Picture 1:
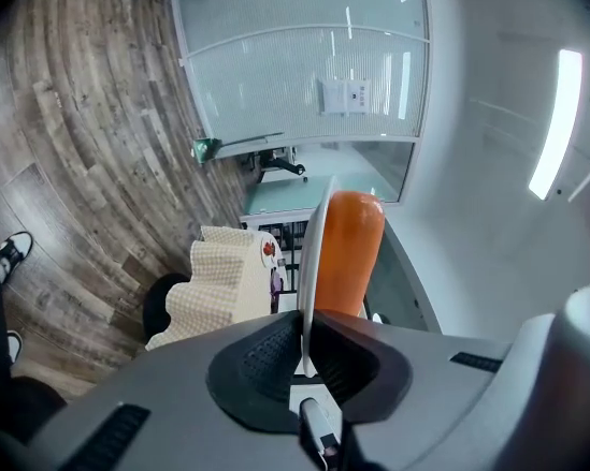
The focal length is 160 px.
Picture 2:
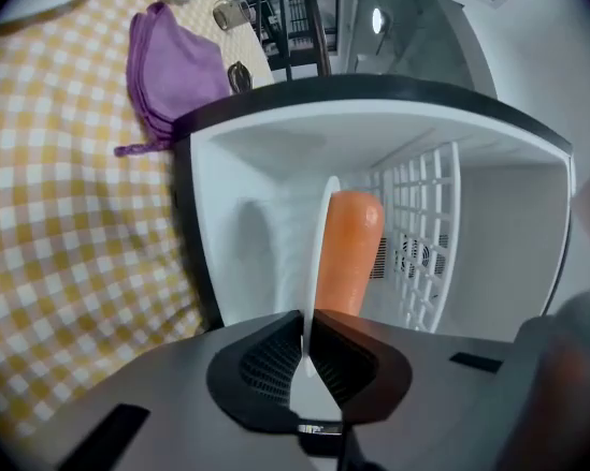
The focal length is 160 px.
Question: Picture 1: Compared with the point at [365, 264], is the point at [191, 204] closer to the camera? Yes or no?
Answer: no

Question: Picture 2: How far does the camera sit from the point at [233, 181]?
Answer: Maybe 5.1 inches.

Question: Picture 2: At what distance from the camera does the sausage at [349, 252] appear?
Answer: Somewhere near 4.1 inches.

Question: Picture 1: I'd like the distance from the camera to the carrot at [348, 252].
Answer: The depth is 4.1 inches.

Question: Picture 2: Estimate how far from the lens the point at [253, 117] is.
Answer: That's 3.3 inches.

